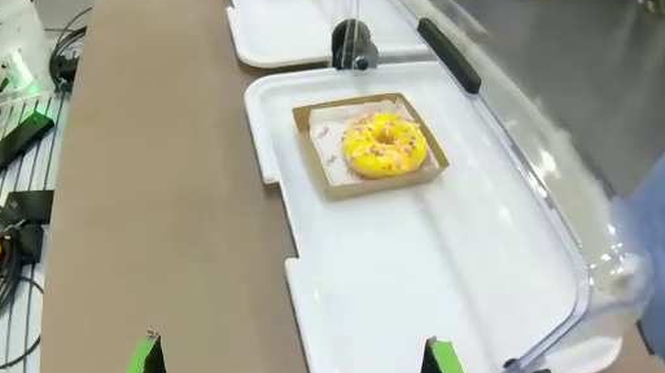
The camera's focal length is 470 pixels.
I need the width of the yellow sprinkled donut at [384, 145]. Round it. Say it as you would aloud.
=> nine centimetres
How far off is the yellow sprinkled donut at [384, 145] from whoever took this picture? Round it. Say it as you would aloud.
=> forty-nine centimetres
